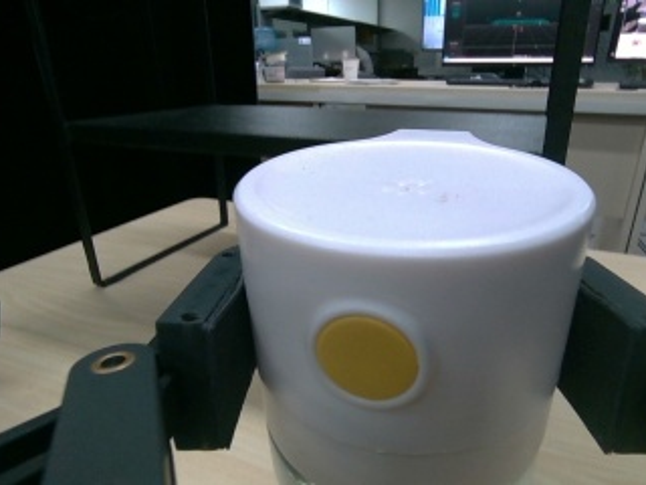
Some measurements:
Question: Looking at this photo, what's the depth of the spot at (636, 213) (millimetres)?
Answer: 1294 millimetres.

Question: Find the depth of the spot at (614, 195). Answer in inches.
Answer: Depth: 51.3 inches.

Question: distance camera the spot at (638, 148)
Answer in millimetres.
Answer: Somewhere near 1238 millimetres.

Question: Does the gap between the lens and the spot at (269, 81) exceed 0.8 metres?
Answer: yes

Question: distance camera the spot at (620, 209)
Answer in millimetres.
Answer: 1311 millimetres or so.

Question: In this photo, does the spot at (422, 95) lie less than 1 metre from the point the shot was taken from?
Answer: no

